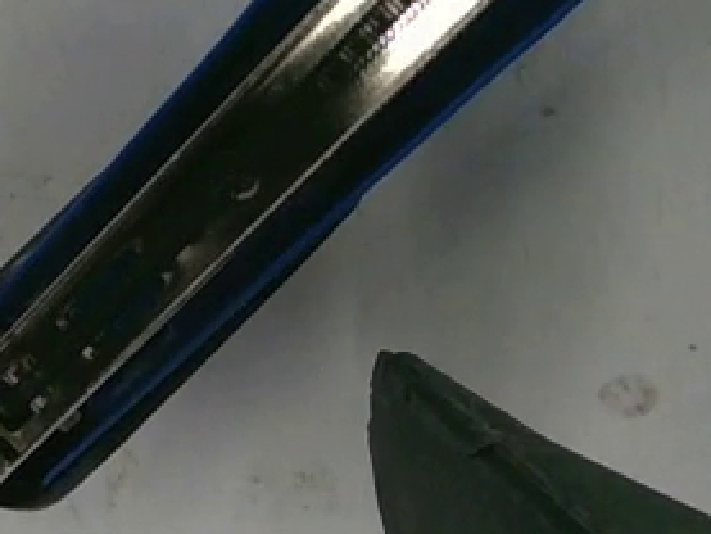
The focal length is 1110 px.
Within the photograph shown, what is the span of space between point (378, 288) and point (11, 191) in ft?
0.179

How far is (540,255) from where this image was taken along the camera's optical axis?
0.496 feet

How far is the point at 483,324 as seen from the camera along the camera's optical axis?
0.513 feet

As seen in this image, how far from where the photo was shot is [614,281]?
0.151m

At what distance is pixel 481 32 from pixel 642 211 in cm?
4.7

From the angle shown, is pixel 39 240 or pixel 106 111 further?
pixel 106 111

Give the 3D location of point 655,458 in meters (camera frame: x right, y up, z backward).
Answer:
(0.039, -0.026, -0.161)

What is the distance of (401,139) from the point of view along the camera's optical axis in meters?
0.115

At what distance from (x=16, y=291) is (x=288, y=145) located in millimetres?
36

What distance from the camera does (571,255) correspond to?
0.495 ft

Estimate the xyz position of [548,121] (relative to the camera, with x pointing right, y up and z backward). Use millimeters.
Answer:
(23, 18, -144)

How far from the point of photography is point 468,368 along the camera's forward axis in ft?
0.522

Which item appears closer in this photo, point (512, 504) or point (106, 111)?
point (512, 504)

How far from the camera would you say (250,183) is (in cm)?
11.6

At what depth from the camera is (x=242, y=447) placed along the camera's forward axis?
170 mm

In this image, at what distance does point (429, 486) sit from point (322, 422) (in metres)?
0.044

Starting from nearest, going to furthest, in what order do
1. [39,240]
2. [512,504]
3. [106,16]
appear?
[512,504], [39,240], [106,16]

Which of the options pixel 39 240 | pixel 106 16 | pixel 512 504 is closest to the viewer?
pixel 512 504

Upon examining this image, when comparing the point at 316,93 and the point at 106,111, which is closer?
the point at 316,93

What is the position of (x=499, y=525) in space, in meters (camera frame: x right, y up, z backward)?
(0.012, -0.022, -0.102)

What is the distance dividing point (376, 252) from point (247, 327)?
22mm

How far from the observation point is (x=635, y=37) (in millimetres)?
139
